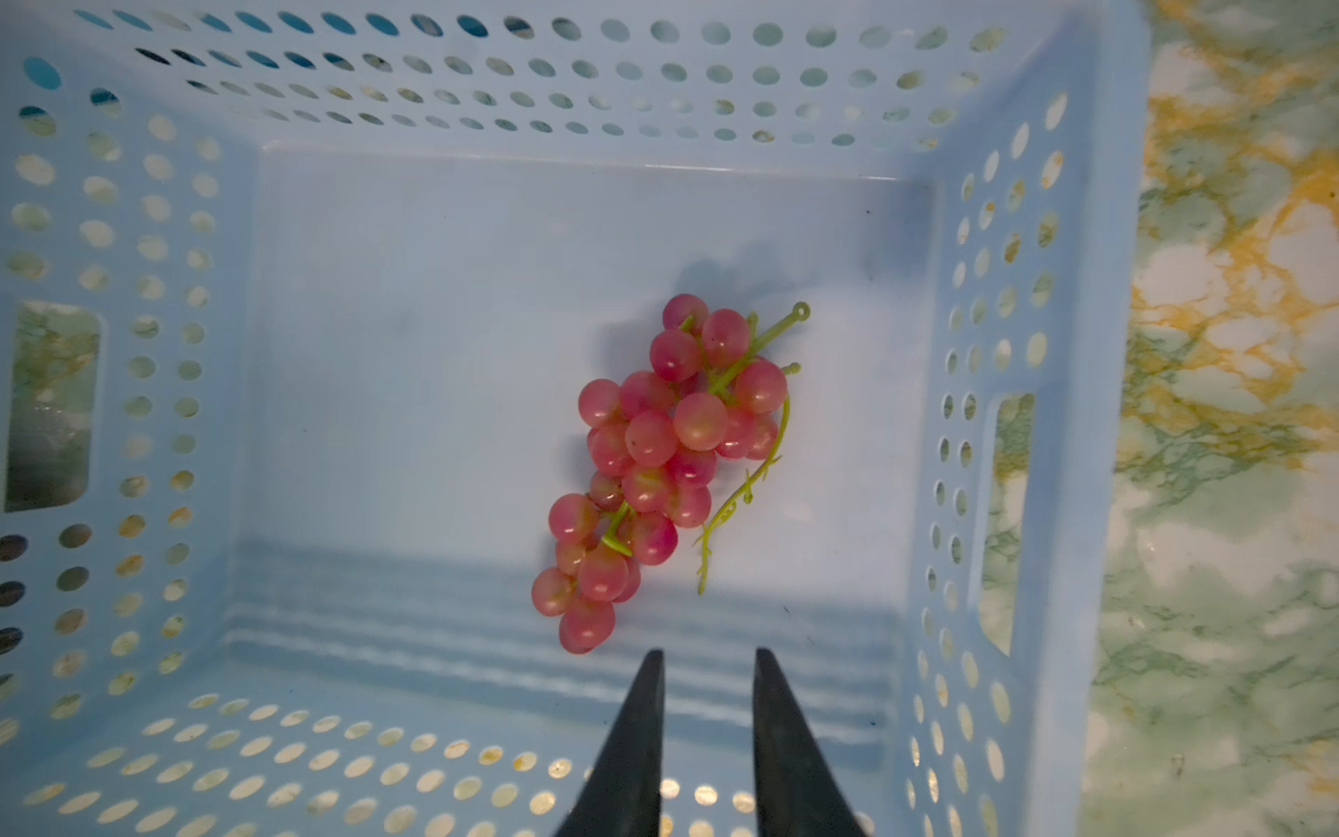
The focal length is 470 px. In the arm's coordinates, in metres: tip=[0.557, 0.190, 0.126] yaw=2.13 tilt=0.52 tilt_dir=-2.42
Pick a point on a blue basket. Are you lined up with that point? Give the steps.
Blue basket: at (360, 224)
Going straight down, the gripper lands at: (698, 675)
Offset right in the picture: about -0.166 m
Offset up in the picture: about 0.135 m
Picture right, in the arm's axes = (cos(yaw), sin(yaw)) = (cos(2.13), sin(2.13)) = (-0.531, 0.848)
Picture up, in the arm's axes = (-sin(yaw), cos(yaw)) = (-0.848, -0.531)
Move = offset right * picture right + offset up * picture up = -0.166 * (-0.531, 0.848) + 0.135 * (-0.848, -0.531) = (-0.026, -0.212) m
New position = tip + move = (0.557, 0.190) + (-0.026, -0.212) = (0.531, -0.022) m
Length of the move = sqrt((-0.026)^2 + (-0.212)^2) = 0.214 m
Lined up (within 0.02 m)? 0.214 >= 0.02, so no
